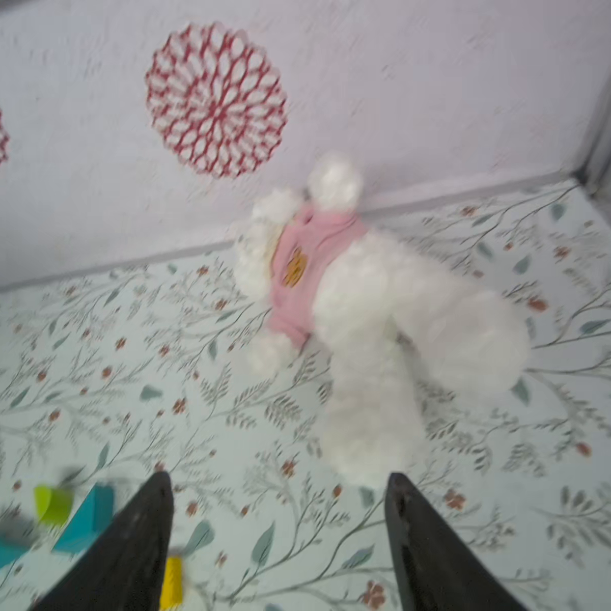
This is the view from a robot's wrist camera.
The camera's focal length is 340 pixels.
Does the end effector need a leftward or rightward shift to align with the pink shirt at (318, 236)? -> Right
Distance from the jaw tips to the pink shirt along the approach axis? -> 27.8 centimetres
